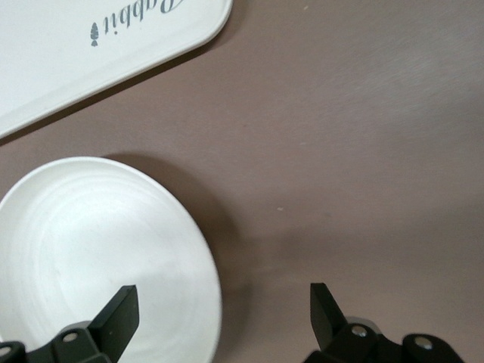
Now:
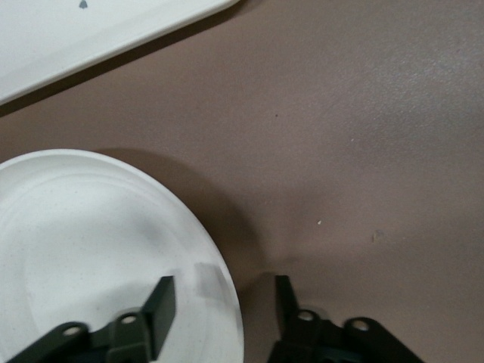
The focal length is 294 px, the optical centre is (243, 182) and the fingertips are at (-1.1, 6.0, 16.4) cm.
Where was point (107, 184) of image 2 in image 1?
[116, 182]
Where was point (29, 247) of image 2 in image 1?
[57, 234]
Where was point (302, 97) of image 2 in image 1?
[265, 110]
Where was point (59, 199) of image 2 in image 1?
[79, 195]
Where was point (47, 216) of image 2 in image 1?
[70, 209]
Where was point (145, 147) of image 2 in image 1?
[145, 153]
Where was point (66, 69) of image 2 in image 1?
[82, 94]
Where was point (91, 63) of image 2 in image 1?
[101, 89]
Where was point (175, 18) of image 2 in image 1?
[164, 53]
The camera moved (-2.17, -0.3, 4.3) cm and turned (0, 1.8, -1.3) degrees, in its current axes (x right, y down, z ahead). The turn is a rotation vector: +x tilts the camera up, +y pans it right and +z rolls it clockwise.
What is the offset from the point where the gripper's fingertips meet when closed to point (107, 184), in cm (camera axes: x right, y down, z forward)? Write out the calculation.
In image 1: (116, 182)
Lens distortion: small
With the camera's turn undone = (116, 182) rotated by (0, -1.8, 1.3) degrees = (105, 179)
Parallax in y = 179 - 184 = -5 px, too small to triangulate
Estimated depth ≈ 16.2 cm
Right of the camera = (x - centre x) · depth / focal length = (107 - 243) · 16.2 / 294 = -7.5 cm
Down from the camera = (y - centre y) · depth / focal length = (184 - 182) · 16.2 / 294 = 0.1 cm
From the fingertips = (right, down, depth) - fingertips = (-7.5, 0.1, 16.2) - (-1.1, 6.0, 16.4) = (-6.4, -5.9, -0.2) cm
Between the fingers? no
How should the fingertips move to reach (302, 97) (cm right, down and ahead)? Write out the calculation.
In image 1: (265, 110)
Lens distortion: small
With the camera's turn undone = (265, 110) rotated by (0, -1.8, 1.3) degrees = (257, 111)
Parallax in x = 257 - 302 = -45 px
Pixels from centre = 257 - 243 = 14 px
Depth = (focal length · move right - pixels from centre · move ahead) / parallax = (294 · (-2.17) - 14 · 4.3) / (-45) = (-637.98 - 60.2) / (-45) = -698.18 / (-45) = 15.5 cm
Right of the camera = (x - centre x) · depth / focal length = (302 - 243) · 15.5 / 294 = 3.1 cm
Down from the camera = (y - centre y) · depth / focal length = (97 - 182) · 15.5 / 294 = -4.5 cm
From the fingertips = (right, down, depth) - fingertips = (3.1, -4.5, 15.5) - (-1.1, 6.0, 16.4) = (4.2, -10.5, -0.9) cm
Between the fingers? no
